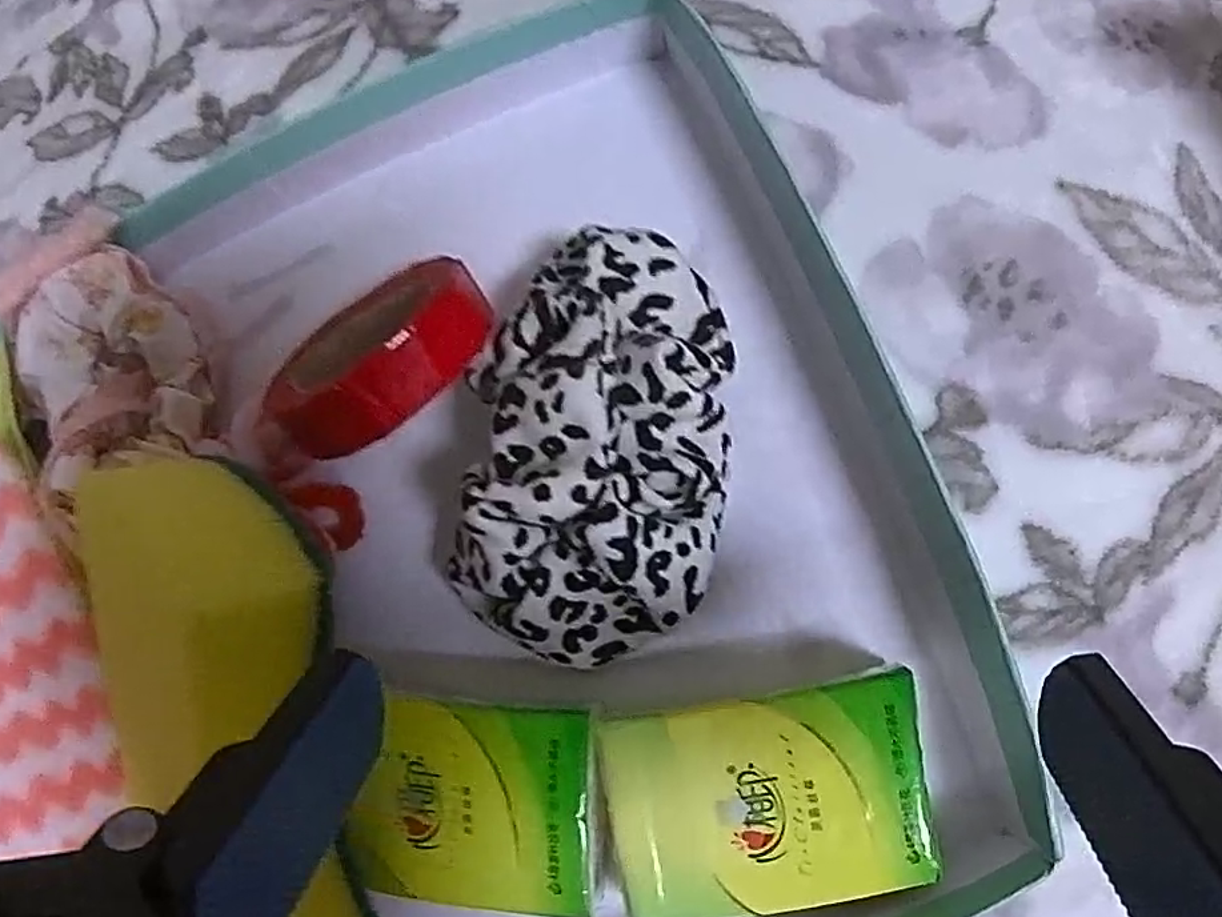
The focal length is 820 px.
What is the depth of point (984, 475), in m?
0.19
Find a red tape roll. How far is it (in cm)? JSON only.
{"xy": [383, 353], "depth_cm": 15.2}
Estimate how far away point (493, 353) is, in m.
0.17
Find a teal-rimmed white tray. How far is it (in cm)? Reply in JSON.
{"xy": [862, 356], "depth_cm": 17.1}
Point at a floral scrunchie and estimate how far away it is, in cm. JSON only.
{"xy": [115, 349], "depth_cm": 16.6}
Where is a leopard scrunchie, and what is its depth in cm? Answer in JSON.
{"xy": [600, 441], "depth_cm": 15.3}
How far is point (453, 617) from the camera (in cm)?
18.2
